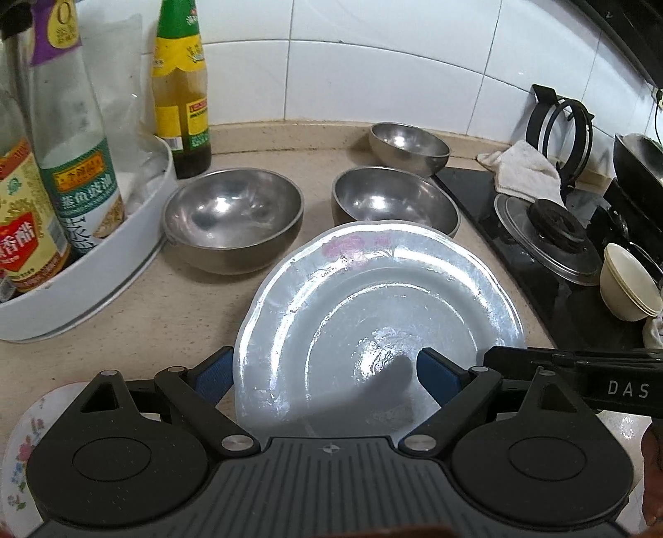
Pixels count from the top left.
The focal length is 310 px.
Say how much deeper the surface at (319, 119) sits than the surface at (71, 234). [cm] Leave out the unit.

23.5

Out of the surface at (246, 120) and the surface at (172, 391), which one is the farther away?

surface at (246, 120)

The surface at (547, 106) vs the surface at (380, 333): is the first one nearer the camera? Return a boolean.

False

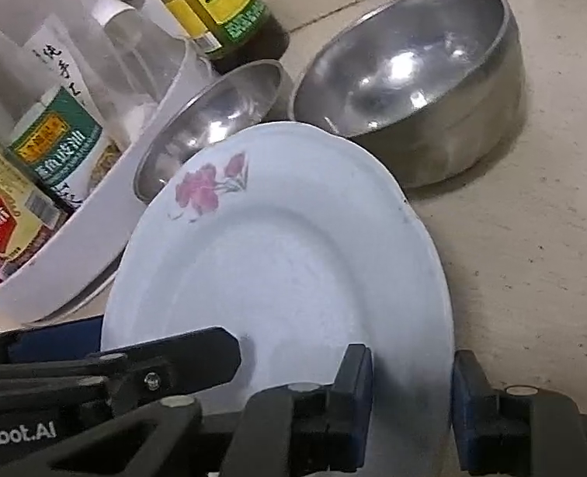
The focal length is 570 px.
Say how much deeper the surface at (178, 383) sits than the surface at (503, 464). [cm] Leave out the unit.

8.3

Out of the surface at (385, 237) and the surface at (131, 320), which one is the farther away?

surface at (131, 320)

The surface at (437, 269) vs the surface at (582, 156): is the first one nearer the camera? Return a boolean.

True

